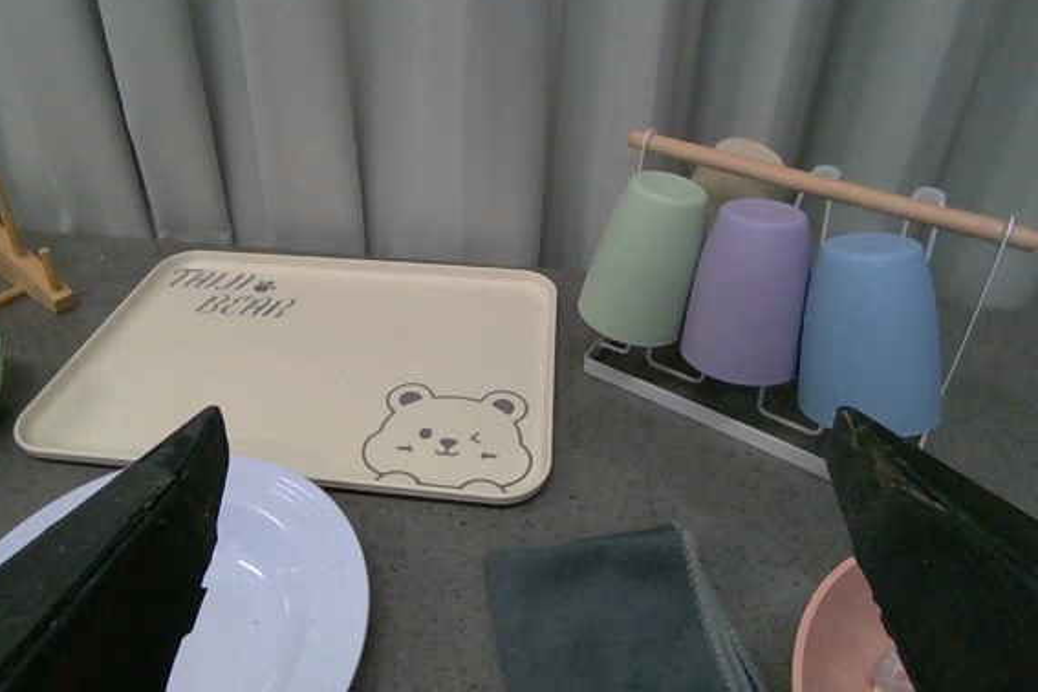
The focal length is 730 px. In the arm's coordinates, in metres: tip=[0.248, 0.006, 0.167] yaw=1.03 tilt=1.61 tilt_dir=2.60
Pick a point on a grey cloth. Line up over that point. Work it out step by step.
Grey cloth: at (610, 612)
Where the gripper would land: below the image
Gap right in the image: about 0.067 m
Gap up in the image: about 0.179 m
Image right, in the arm's axes = (cos(yaw), sin(yaw)) = (cos(1.03), sin(1.03)) = (0.515, 0.857)
Image up, in the arm's axes = (-sin(yaw), cos(yaw)) = (-0.857, 0.515)
Move = gap right * image right + gap up * image up = 0.067 * (0.515, 0.857) + 0.179 * (-0.857, 0.515) = (-0.119, 0.150) m
Goal = tip + move = (0.248, 0.006) + (-0.119, 0.150) = (0.129, 0.156) m
Distance to move = sqrt((-0.119)^2 + 0.150^2) = 0.191 m
Lined up to begin with (within 0.02 m)? 0.191 >= 0.02, so no
